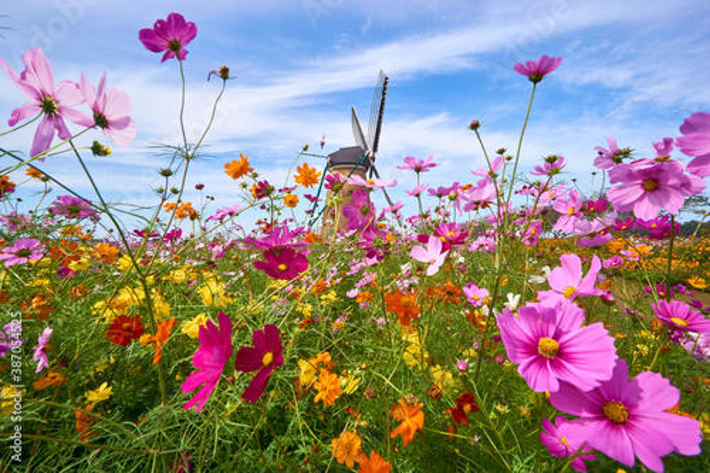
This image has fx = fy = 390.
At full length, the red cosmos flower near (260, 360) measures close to 6 centimetres.
